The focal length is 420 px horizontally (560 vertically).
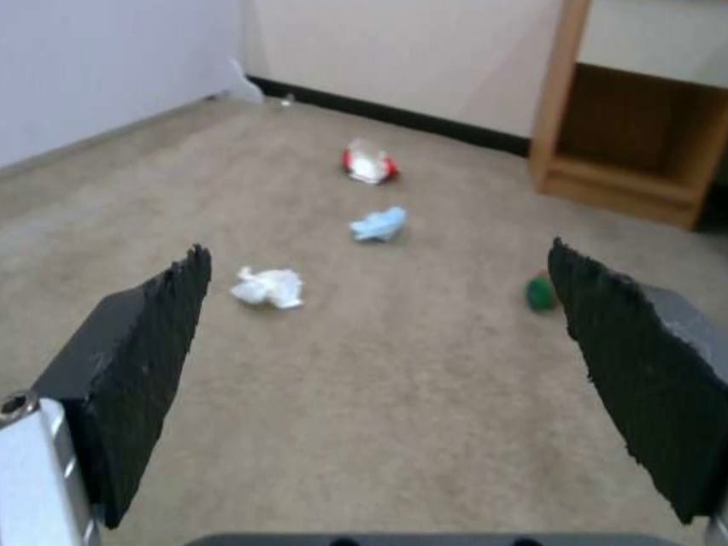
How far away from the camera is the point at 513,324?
69.7 cm

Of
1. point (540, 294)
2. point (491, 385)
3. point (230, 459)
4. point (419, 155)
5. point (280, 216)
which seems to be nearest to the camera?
point (230, 459)

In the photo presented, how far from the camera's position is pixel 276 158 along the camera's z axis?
1134 mm

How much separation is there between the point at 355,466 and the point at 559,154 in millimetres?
1069

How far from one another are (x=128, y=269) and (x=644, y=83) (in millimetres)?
1475

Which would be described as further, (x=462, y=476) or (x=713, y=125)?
(x=713, y=125)

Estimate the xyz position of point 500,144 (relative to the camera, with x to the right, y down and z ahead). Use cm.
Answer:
(48.7, -34.5, 150.9)

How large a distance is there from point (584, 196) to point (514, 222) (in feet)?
1.052

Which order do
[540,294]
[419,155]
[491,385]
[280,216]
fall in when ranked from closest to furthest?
[491,385]
[540,294]
[280,216]
[419,155]

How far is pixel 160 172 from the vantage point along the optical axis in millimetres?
957

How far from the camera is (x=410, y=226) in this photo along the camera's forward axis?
0.926m

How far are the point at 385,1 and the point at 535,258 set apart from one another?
3.041ft

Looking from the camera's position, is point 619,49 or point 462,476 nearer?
point 462,476

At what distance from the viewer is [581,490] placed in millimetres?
472

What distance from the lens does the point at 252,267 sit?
28.22 inches

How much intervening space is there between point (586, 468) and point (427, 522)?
8.30 inches

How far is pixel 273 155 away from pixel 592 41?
2.809 feet

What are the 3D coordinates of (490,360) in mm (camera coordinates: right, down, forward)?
(184, 96, 620)

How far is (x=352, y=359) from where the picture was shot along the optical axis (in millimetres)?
580

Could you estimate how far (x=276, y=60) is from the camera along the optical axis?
1.620m

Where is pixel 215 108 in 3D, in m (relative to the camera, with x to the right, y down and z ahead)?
(-0.514, -0.426, 1.417)

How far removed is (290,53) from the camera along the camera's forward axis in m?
1.596

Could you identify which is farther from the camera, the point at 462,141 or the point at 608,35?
the point at 462,141
